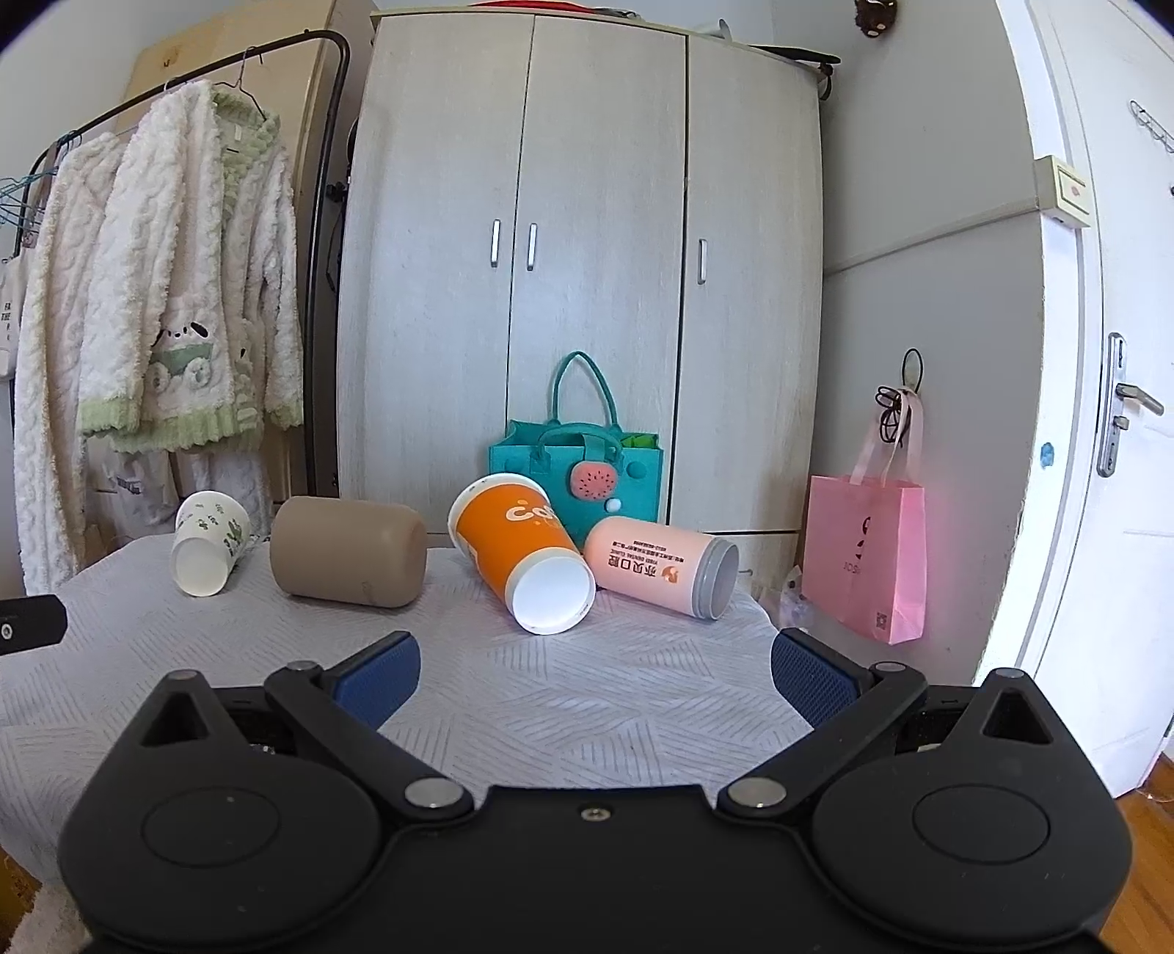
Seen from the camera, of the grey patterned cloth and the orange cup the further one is the orange cup.
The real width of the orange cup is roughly 6.6 cm.
